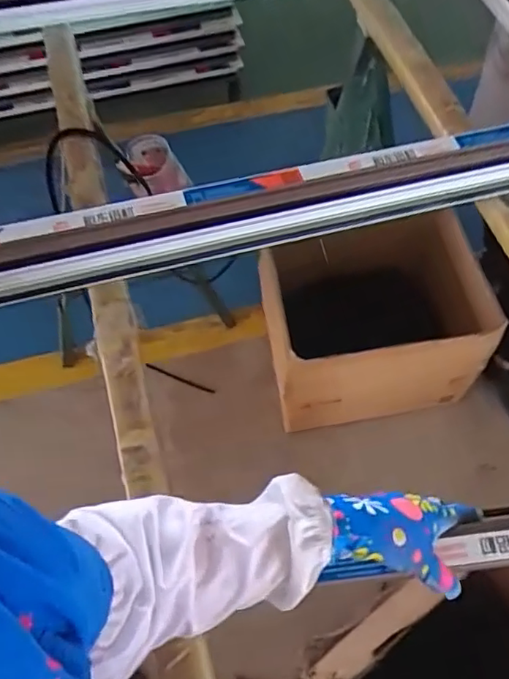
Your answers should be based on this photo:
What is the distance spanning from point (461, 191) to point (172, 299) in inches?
36.64

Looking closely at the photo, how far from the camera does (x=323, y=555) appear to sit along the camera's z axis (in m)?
0.454

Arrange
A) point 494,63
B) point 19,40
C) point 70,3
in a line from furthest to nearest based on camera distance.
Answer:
1. point 19,40
2. point 494,63
3. point 70,3

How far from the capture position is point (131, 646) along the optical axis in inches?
15.61

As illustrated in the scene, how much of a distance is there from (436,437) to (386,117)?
89.4 centimetres

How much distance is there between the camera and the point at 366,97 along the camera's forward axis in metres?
1.254

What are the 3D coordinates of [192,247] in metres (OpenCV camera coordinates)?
(-0.082, -0.123, 0.788)

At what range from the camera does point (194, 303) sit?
161.7 centimetres

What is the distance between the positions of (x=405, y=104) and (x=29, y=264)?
3.118 feet

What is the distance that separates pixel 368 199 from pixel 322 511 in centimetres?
48.6

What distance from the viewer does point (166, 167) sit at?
1.215 meters

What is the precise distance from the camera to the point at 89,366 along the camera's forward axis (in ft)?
5.465

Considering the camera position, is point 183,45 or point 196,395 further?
point 183,45

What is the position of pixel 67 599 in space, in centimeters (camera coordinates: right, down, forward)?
(-9.2, 12.9, 28.7)

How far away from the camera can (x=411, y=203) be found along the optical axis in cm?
82.8

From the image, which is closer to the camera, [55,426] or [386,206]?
[386,206]

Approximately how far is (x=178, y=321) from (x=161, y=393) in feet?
0.717

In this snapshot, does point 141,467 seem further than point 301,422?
No

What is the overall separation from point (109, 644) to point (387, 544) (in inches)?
9.03

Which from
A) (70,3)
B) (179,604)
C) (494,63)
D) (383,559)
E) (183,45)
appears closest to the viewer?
(179,604)

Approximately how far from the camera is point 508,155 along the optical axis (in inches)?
32.20

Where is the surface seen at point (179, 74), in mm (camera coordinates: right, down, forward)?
(-259, -927, 2070)

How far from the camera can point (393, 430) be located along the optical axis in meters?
1.683
